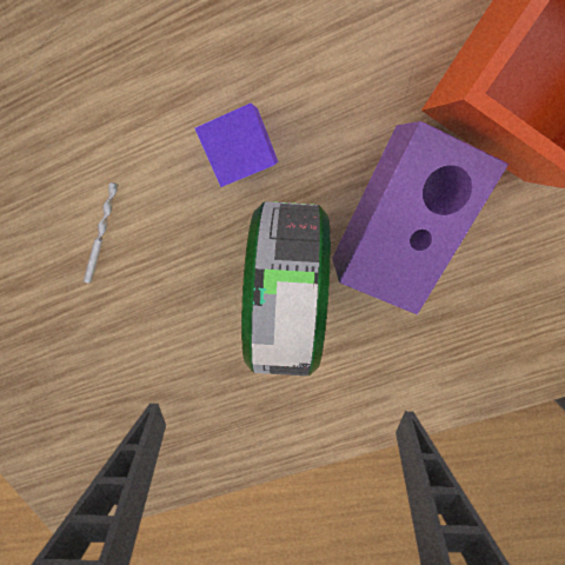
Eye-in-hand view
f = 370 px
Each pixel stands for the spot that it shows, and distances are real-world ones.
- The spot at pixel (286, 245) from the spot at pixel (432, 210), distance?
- 0.085 metres.
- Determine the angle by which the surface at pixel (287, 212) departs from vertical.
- 14°.
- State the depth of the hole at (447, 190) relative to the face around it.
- 0.033 metres.
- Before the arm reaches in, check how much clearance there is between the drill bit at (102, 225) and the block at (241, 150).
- 0.061 metres.
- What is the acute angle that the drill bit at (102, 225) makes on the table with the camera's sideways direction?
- 66°.
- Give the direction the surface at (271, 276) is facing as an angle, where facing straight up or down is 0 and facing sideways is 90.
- 27°.
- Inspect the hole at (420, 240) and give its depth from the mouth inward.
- 0.017 metres.
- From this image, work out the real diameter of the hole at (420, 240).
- 0.011 metres.
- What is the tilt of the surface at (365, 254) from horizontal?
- 0°.
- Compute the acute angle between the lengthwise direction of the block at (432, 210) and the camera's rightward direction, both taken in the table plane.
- 68°.
